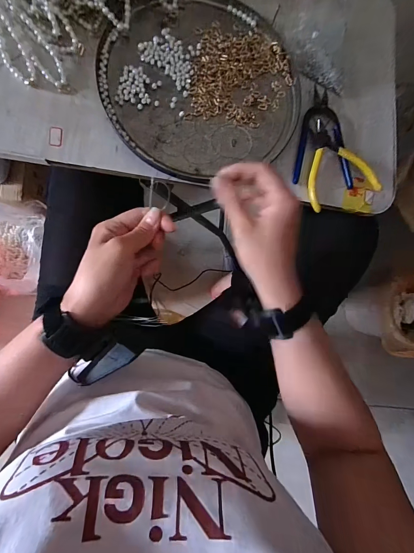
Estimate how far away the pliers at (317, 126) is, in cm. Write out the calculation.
Edge pixels: (314, 86), (351, 189)
Actual size across the line of sight ≈ 15.4 cm
Apparent size = √((351 − 314)² + (189 − 86)²) = 109 px
Focal length ≈ 280 px
Depth = focal length × actual size / apparent size = 280 × 15.4 / 109 = 39.6 cm
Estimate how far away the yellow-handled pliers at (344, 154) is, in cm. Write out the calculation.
Edge pixels: (318, 118), (318, 212)
Actual size across the line of sight ≈ 13.0 cm
Apparent size = 212 − 118 = 94 px
Depth = focal length × actual size / apparent size = 280 × 13.0 / 94 = 38.7 cm
